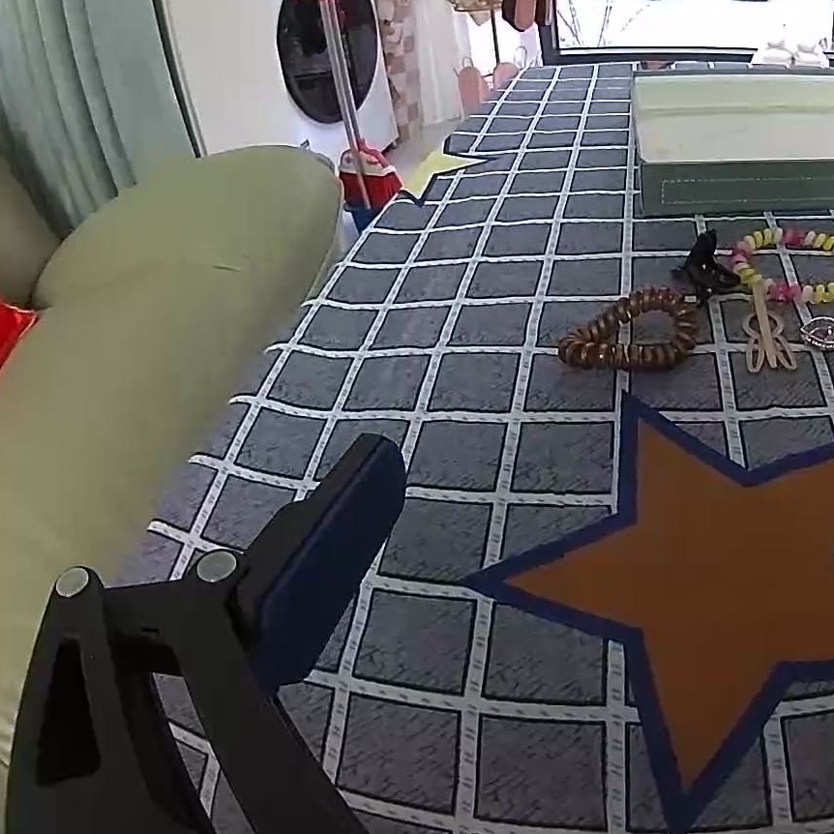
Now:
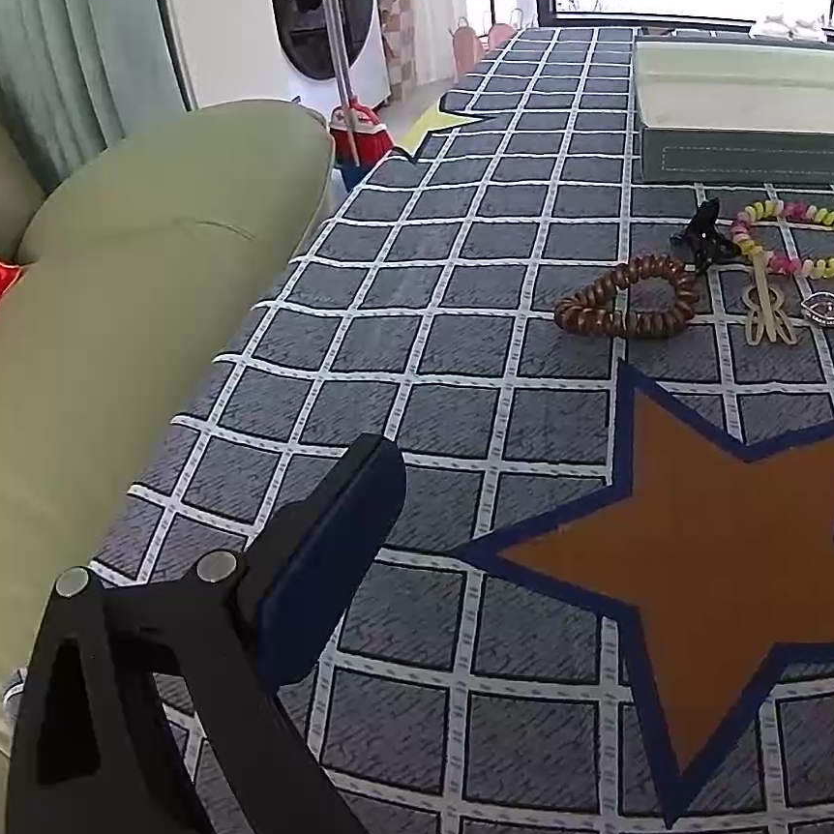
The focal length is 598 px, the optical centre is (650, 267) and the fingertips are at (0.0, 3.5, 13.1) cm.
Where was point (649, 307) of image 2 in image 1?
[651, 339]
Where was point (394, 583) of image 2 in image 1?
[405, 613]
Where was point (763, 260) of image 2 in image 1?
[763, 288]
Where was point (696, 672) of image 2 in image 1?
[700, 692]
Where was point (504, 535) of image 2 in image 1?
[512, 564]
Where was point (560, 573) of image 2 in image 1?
[566, 599]
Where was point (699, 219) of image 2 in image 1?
[697, 250]
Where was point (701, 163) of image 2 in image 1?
[701, 194]
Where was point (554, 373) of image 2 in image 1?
[559, 407]
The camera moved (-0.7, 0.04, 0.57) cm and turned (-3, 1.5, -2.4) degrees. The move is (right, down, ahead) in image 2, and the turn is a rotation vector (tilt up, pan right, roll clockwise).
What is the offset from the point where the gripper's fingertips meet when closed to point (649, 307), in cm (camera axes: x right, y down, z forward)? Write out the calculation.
In image 1: (651, 339)
Lens distortion: small
With the camera's turn undone = (651, 339) rotated by (3, -1.5, 2.4) degrees = (633, 307)
Shift in x = 633 − 649 = -16 px
Pixels from centre = 633 − 650 = -17 px
Depth = (focal length × move right − pixels from centre × move ahead) / shift = (598 × (-0.7) − (-17) × 0.57) / (-16) = (-418.6 − (-9.69)) / (-16) = -408.91 / (-16) = 25.6 cm
Right of the camera = (x − centre x) × depth / focal length = (649 − 650) × 25.6 / 598 = 0.0 cm
Down from the camera = (y − centre y) × depth / focal length = (307 − 267) × 25.6 / 598 = 1.7 cm
From the fingertips = (right, down, depth) − fingertips = (0.0, 1.7, 25.6) − (0.0, 3.5, 13.1) = (0.0, -1.8, 12.5) cm
Between the fingers? no
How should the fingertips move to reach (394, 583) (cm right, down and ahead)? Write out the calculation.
In image 1: (405, 613)
Lens distortion: too large to triangulate
Depth ≈ 15.4 cm
Right of the camera ≈ -7.9 cm
Down from the camera ≈ 9.8 cm
From the fingertips = (right, down, depth) − fingertips = (-7.9, 9.8, 15.4) − (0.0, 3.5, 13.1) = (-7.9, 6.3, 2.3) cm
Between the fingers? no
